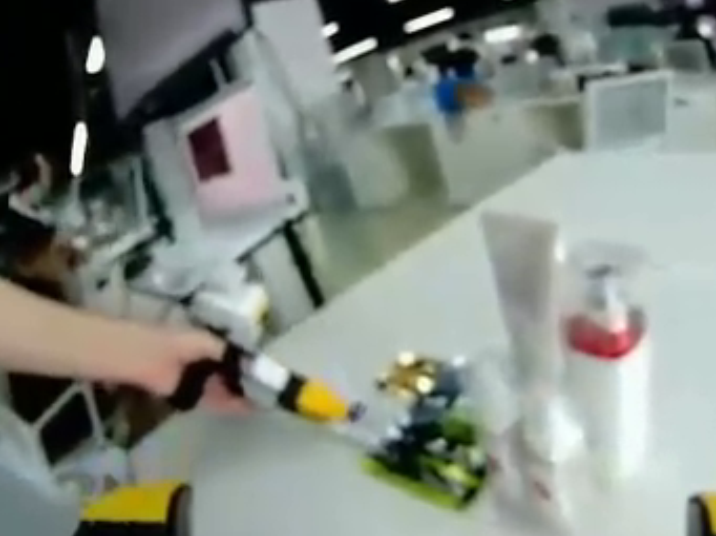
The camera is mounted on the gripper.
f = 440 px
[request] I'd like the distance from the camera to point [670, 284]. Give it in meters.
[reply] 0.41 m
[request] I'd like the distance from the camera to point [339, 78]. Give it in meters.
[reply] 4.34 m
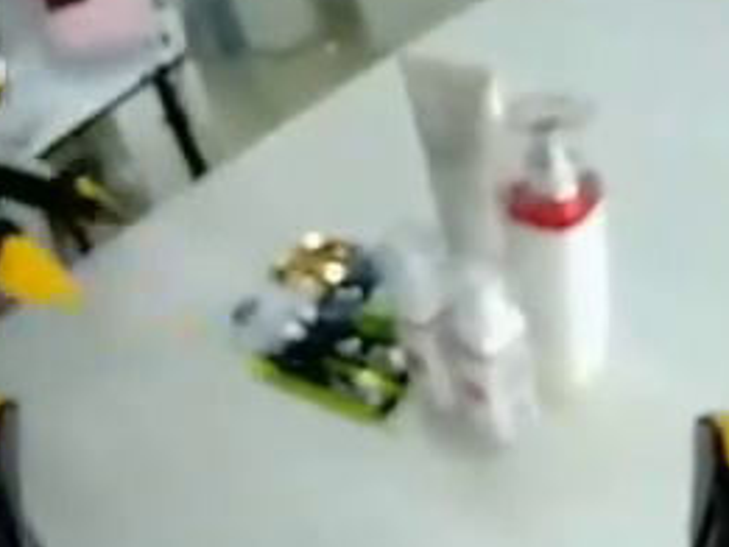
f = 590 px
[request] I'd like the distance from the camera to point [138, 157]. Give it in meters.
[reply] 1.95 m
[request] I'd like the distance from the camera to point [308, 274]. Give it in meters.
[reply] 0.48 m
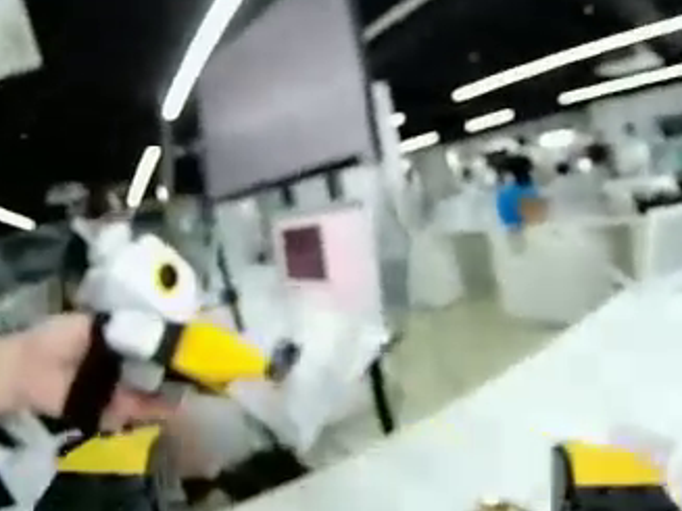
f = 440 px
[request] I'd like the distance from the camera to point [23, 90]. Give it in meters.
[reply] 2.83 m
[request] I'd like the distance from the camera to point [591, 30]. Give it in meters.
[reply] 3.65 m
